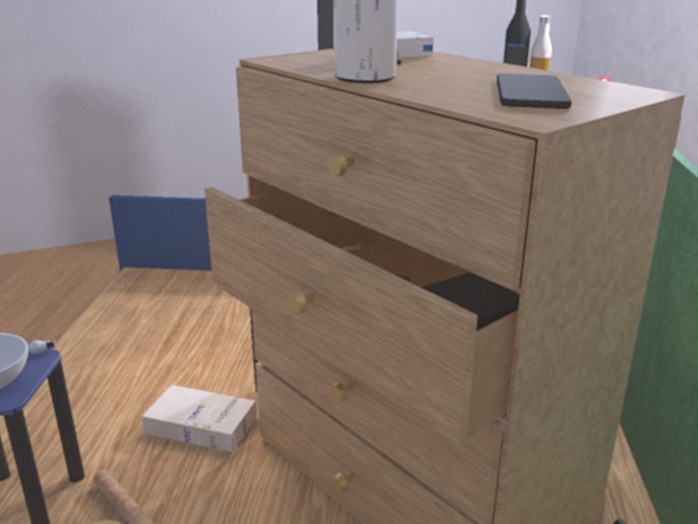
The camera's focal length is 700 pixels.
[request] What distance separates point (165, 393) from the camera (cm)?
[reply] 128.0
[request] What's the camera depth reading for point (38, 445) (cm)?
[reply] 121.3
[request] Need the farther of the box at (199, 418) and the phone at (532, 92) from the camera.
[reply] box
[request] Find the distance between point (539, 211) and the camera. In cm, please.
[reply] 65.6
[request] If you stretched a string from the phone at (532, 92) straight to the box at (199, 418), how long would it be (cm)?
[reply] 79.0
[request] Estimate depth: point (483, 164). In cm, please.
[reply] 66.8
[request] the depth at point (299, 211) (cm)?
[reply] 109.7
